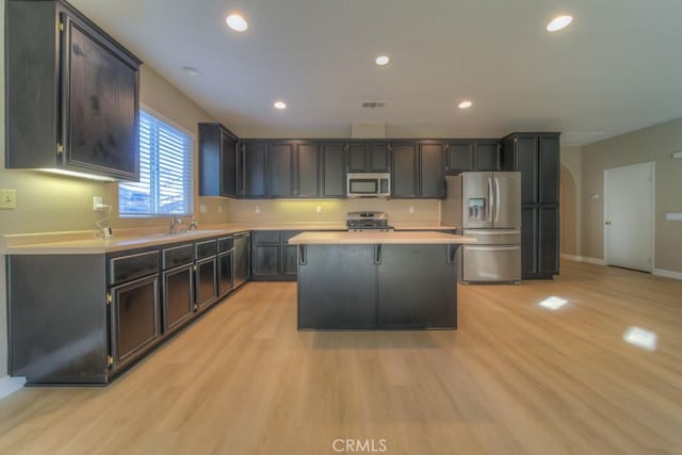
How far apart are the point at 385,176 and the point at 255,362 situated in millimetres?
3700

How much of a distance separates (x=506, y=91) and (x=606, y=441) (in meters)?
3.65

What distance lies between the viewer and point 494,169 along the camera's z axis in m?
4.94

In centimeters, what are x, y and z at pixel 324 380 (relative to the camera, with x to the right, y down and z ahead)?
(-11, 104, 179)

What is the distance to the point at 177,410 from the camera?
1.52 meters

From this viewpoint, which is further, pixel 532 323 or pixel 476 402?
pixel 532 323

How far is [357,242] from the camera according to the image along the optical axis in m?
2.30

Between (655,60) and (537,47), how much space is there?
56.2 inches

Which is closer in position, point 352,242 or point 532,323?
point 352,242

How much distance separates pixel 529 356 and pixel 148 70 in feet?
15.0

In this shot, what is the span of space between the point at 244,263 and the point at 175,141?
197 centimetres

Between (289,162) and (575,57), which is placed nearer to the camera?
(575,57)

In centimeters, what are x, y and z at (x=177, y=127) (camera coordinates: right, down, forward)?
(-210, -128, 339)

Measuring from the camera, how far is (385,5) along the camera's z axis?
2.02 m

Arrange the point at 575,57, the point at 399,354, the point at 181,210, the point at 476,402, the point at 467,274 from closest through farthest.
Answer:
1. the point at 476,402
2. the point at 399,354
3. the point at 575,57
4. the point at 181,210
5. the point at 467,274

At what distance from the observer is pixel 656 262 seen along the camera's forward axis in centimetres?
483

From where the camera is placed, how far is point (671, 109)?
4074 mm

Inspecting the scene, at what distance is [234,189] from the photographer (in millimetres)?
4621

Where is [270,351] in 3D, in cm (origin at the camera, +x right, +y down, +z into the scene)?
(-59, 103, 220)

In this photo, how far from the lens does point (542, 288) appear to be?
13.5 feet

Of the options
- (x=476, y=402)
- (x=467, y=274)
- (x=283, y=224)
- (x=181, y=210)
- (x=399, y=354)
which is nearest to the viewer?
(x=476, y=402)

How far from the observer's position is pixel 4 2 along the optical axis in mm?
1662

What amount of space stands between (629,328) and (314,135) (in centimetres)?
507
